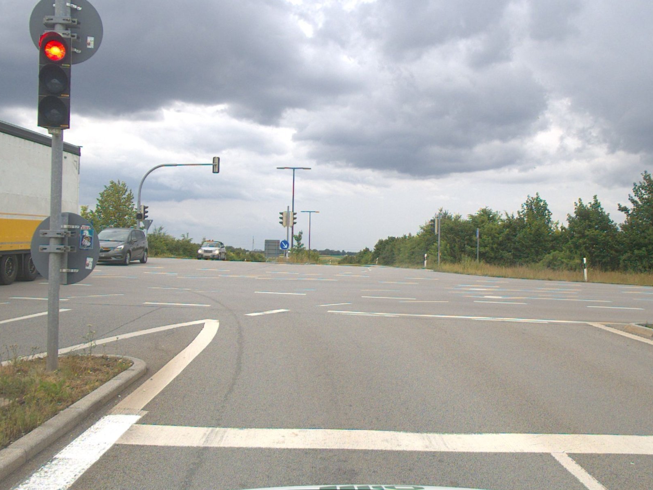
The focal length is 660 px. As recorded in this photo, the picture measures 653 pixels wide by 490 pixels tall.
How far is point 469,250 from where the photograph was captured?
47553 millimetres

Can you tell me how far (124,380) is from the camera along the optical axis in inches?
255

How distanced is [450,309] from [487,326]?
287 centimetres

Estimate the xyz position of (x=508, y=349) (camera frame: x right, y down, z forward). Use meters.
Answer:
(2.68, 1.47, 9.68)

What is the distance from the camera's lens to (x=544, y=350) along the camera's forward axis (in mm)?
9647

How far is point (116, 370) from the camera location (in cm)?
689

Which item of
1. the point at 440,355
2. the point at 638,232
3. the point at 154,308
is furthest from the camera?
the point at 638,232

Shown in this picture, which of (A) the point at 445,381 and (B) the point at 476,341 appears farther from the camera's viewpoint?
(B) the point at 476,341

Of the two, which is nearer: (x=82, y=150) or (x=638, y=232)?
(x=82, y=150)

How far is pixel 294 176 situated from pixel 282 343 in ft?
131

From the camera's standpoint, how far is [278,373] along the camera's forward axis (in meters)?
7.56

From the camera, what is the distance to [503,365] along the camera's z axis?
27.7 ft

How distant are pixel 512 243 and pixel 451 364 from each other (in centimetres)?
3982

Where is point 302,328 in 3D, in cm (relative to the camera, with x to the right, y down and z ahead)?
(-41, 136, 1137)

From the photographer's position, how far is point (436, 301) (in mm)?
17230

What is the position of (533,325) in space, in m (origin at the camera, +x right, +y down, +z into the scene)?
(3.99, 1.48, 12.69)

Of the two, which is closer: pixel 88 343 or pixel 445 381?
pixel 445 381

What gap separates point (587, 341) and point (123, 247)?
23.4 meters

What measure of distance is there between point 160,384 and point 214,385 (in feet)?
1.81

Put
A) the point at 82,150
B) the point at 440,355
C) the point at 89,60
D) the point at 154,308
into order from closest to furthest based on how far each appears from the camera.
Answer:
the point at 89,60, the point at 440,355, the point at 154,308, the point at 82,150

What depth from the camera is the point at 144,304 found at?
14.1 m

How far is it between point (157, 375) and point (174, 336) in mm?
2646

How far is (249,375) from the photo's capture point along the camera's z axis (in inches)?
293
